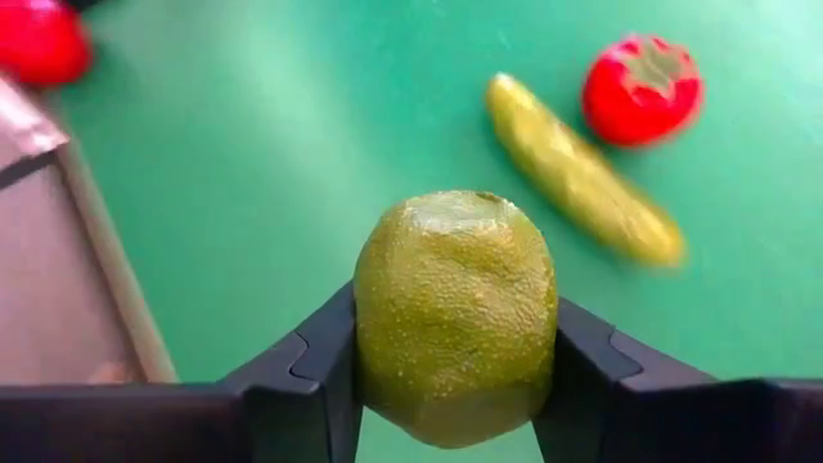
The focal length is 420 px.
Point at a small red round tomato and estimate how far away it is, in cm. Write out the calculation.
Location: (639, 88)
Opposite edges: (642, 37), (642, 145)
Span in the image = 145 − 37 = 108 px
Actual span ≈ 6.5 cm
Depth = focal length × actual span / span in the image = 420 × 6.5 / 108 = 25.3 cm
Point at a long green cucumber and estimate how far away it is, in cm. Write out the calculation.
Location: (585, 170)
Opposite edges: (485, 97), (673, 267)
Span in the image = √((673 − 485)² + (267 − 97)²) = 253 px
Actual span ≈ 16.5 cm
Depth = focal length × actual span / span in the image = 420 × 16.5 / 253 = 27.4 cm
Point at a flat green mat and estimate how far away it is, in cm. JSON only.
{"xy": [296, 153], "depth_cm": 32.9}
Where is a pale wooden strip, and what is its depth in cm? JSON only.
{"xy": [109, 263], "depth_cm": 32.8}
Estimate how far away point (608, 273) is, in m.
0.291
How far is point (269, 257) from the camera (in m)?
0.315
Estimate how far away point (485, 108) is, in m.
0.320
